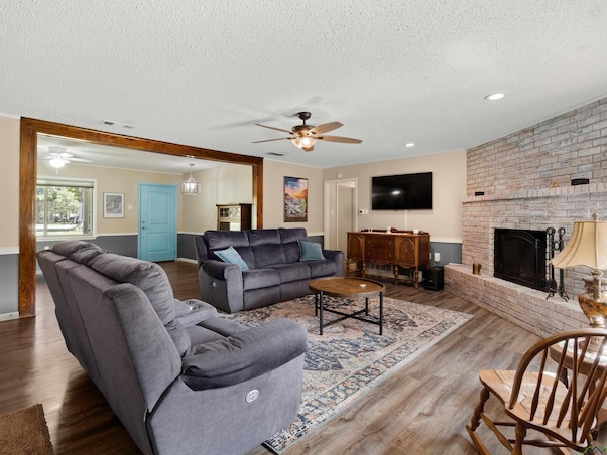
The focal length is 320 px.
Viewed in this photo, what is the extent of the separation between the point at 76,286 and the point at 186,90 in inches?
80.4

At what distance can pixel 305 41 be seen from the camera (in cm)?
211

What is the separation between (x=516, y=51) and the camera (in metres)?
2.25

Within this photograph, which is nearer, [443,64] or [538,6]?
[538,6]

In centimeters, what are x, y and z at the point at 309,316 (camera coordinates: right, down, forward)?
(6, 105, 383)

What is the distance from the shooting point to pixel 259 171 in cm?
631

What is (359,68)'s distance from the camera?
2514 millimetres

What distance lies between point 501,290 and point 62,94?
514 cm

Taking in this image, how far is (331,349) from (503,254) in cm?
305

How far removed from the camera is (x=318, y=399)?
213 cm

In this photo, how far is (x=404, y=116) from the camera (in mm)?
3726

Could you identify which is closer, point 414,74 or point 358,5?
point 358,5

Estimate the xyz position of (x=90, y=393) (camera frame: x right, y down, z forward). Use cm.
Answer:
(-143, 111, 217)

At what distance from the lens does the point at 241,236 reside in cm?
494

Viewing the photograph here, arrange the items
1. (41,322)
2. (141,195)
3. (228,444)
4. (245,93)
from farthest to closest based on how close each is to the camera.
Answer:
(141,195)
(41,322)
(245,93)
(228,444)

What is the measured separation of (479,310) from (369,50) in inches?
137

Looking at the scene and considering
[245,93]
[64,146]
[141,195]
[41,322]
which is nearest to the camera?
[245,93]

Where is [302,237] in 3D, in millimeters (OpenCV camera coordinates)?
(-13, 165, 5700)

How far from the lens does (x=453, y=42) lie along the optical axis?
7.03ft

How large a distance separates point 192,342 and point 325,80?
2.25 m

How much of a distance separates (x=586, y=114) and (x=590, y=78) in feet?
2.65

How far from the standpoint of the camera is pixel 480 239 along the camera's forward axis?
16.3ft

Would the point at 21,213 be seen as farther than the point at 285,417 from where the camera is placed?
Yes
